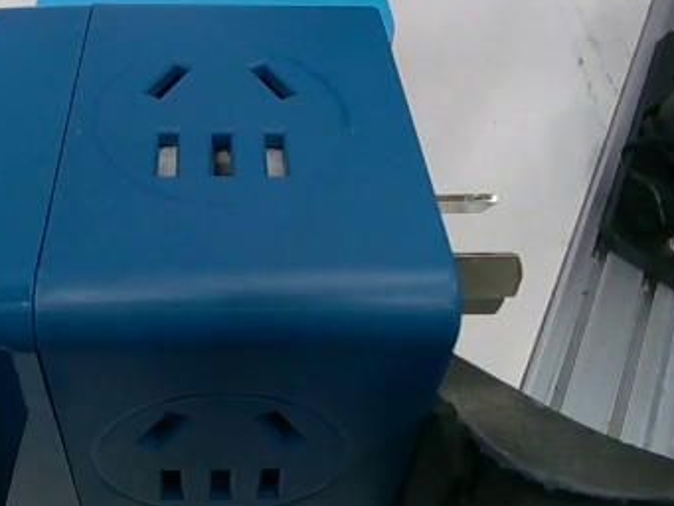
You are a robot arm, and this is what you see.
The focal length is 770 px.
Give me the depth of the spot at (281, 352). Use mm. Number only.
83

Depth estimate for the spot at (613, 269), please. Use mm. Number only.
429

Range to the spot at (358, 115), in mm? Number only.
98

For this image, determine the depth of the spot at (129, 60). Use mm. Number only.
101

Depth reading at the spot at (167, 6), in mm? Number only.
110

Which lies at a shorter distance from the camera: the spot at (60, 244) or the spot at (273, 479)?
spot at (60, 244)

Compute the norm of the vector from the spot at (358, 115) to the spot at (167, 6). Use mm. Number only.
36

